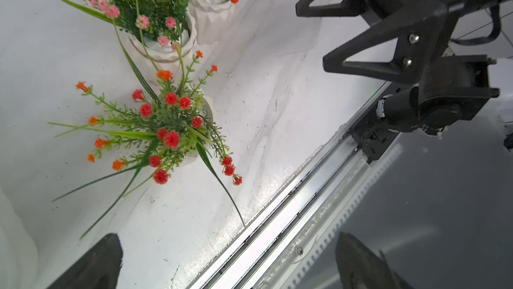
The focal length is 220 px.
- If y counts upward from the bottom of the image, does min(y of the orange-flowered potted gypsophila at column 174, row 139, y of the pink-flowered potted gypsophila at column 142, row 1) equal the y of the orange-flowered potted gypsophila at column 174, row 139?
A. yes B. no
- A.
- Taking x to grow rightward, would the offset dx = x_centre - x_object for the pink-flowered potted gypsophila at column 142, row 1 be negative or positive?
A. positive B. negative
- A.
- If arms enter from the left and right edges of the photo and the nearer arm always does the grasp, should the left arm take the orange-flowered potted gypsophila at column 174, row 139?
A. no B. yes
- B.
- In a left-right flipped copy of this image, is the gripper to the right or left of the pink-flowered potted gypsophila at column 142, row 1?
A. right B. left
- B.
